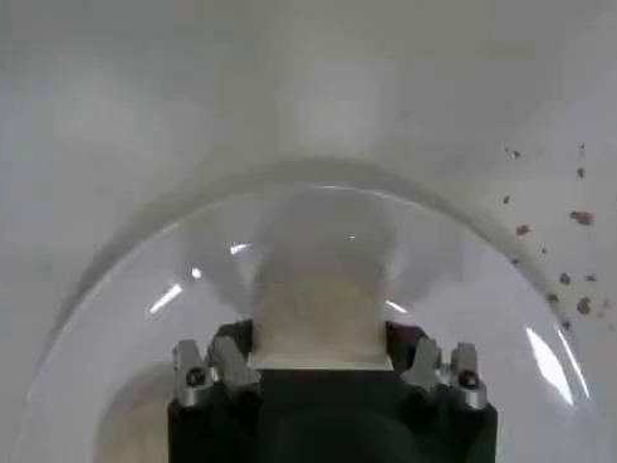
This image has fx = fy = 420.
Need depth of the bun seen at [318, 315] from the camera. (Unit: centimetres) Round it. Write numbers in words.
Twenty-four centimetres
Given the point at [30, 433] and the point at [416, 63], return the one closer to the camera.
The point at [30, 433]
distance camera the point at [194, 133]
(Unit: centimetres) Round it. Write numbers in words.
Twenty-six centimetres
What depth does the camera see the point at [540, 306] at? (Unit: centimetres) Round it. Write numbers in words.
Twenty-five centimetres
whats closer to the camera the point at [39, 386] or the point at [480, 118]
The point at [39, 386]
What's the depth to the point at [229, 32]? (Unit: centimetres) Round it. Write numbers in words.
Twenty-seven centimetres
